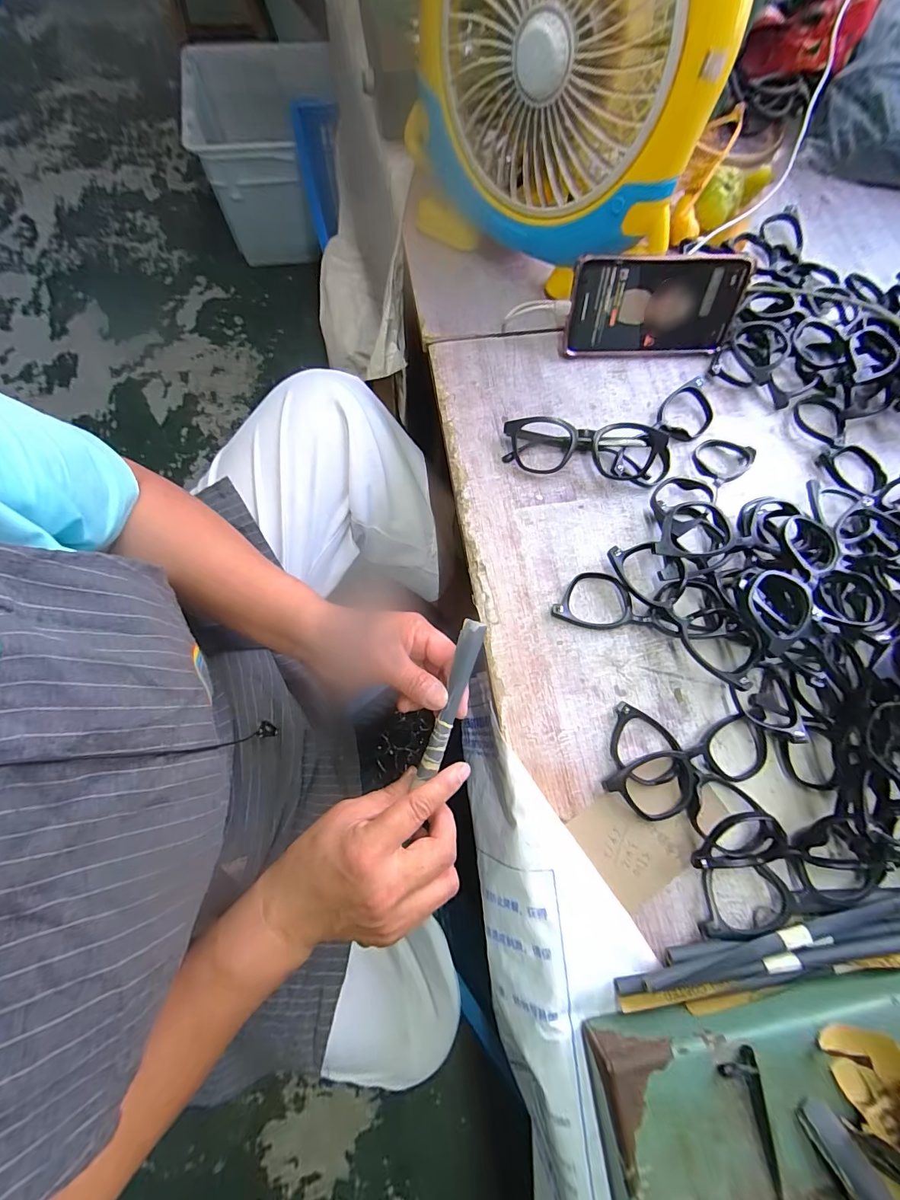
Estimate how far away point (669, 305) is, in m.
0.399
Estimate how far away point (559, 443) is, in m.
0.359
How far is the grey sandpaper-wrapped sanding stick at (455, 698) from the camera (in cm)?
28.9
